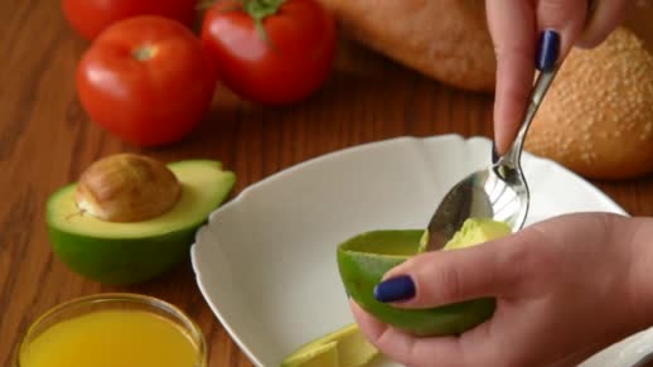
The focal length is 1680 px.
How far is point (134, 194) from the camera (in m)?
0.898
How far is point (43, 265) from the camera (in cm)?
92.9
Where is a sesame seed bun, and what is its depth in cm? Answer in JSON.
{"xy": [613, 110], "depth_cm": 99.0}
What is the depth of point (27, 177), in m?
0.994
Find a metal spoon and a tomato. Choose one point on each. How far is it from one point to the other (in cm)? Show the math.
Metal spoon: at (502, 174), depth ≈ 89.5 cm
Tomato: at (146, 80), depth ≈ 99.8 cm
Offset across the image ≈ 21.2 cm
Depth offset = 99.8 - 89.5 = 10.3 cm
Straight-line distance = √(offset across the image² + depth offset²) = √(21.2² + 10.3²) = 23.6 cm
